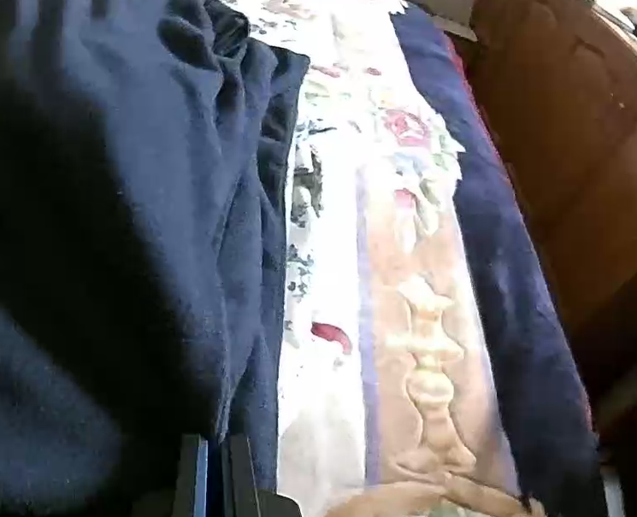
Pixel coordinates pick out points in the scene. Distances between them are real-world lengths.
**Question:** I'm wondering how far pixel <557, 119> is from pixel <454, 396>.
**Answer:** Approx. 1.22m

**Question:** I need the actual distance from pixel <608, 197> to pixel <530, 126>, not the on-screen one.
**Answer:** Approx. 0.42m

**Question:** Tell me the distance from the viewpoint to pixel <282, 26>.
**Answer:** Approx. 1.10m

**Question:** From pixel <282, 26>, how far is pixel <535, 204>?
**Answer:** Approx. 0.88m

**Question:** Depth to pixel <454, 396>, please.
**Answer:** Approx. 0.56m

